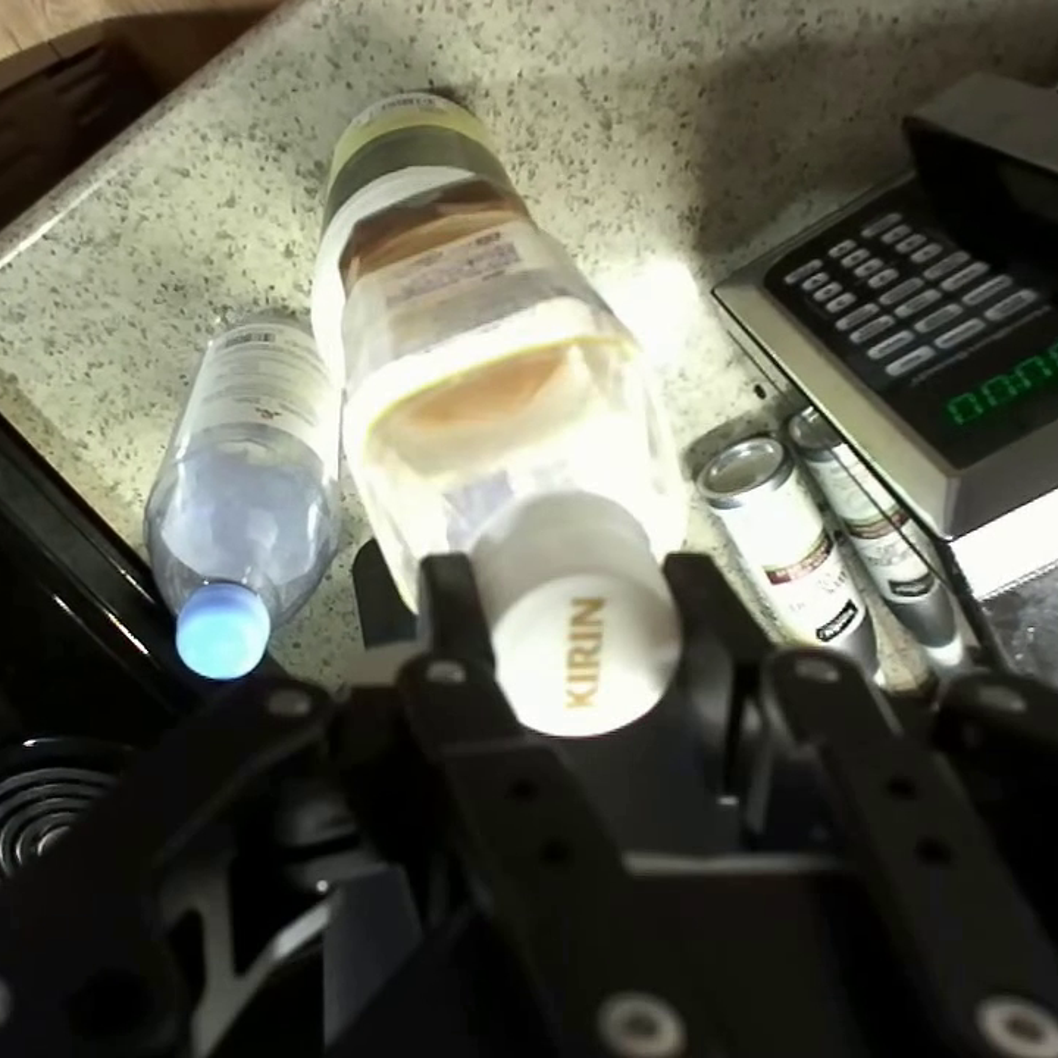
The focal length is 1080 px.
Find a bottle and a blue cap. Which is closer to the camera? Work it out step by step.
Bottle: at (240, 504), depth ≈ 41.4 cm
Blue cap: at (221, 614), depth ≈ 37.3 cm
Depths: 37.3 < 41.4
Closer to the camera: blue cap
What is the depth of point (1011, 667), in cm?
35.5
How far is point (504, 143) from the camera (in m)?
0.537
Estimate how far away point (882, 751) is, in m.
0.104
